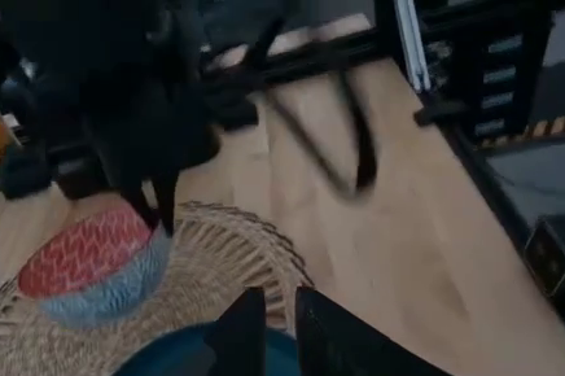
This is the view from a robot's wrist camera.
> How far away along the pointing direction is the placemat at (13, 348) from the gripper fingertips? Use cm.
25.0 cm forward.
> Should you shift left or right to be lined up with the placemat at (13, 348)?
The placemat at (13, 348)? left.
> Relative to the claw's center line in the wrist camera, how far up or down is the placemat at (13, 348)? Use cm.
Offset is 18.7 cm down.
